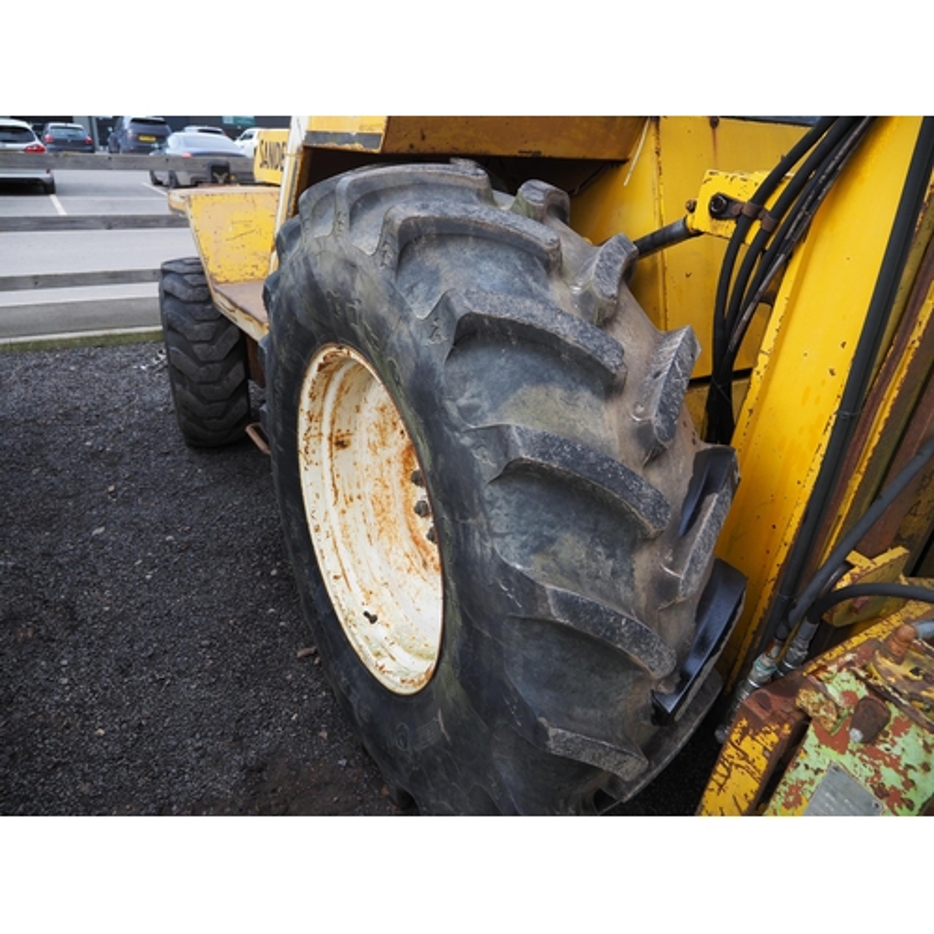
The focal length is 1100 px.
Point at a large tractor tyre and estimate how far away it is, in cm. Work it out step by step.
Location: (494, 490)
Opposite edges: (398, 170), (583, 809)
Span in pixels = √((583 - 398)² + (809 - 170)²) = 665 px
True span ≈ 127.5 cm
Depth = focal length × true span / span in pixels = 1100 × 127.5 / 665 = 210.9 cm
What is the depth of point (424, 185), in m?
2.27
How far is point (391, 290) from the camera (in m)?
2.16
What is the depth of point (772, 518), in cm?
226.1
